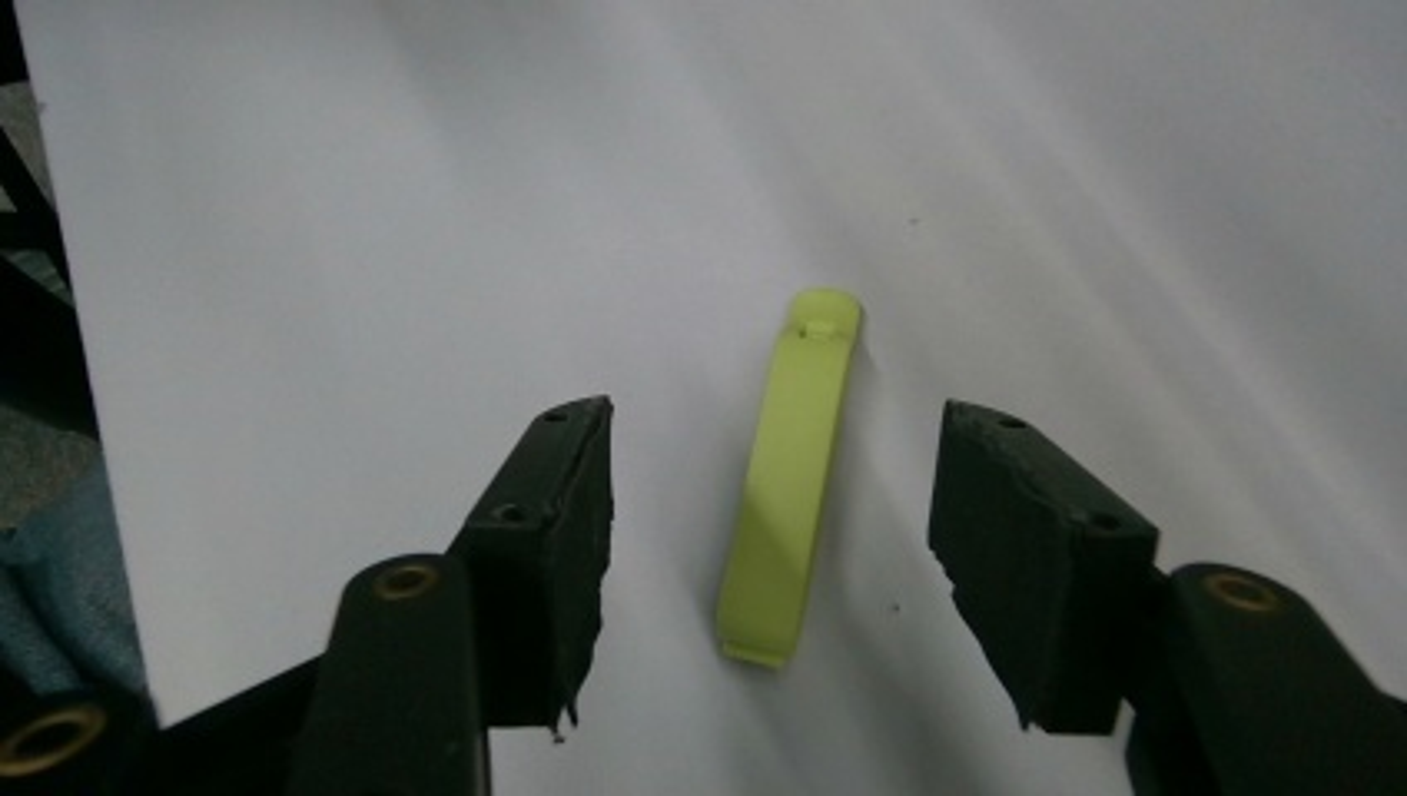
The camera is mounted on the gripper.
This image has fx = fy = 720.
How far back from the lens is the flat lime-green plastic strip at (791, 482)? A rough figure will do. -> Approx. 13 centimetres.
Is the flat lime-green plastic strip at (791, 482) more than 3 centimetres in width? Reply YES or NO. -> NO.
